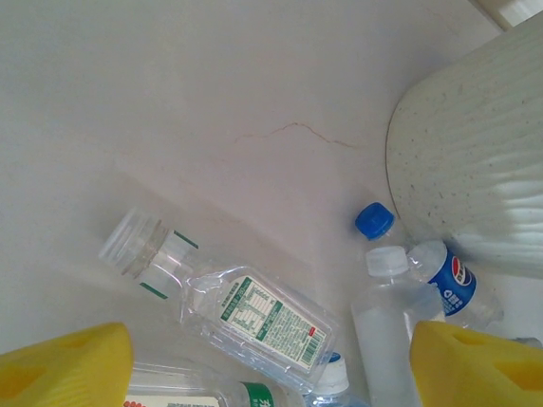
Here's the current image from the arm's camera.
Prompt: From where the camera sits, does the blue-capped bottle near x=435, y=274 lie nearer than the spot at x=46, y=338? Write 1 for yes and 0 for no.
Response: 0

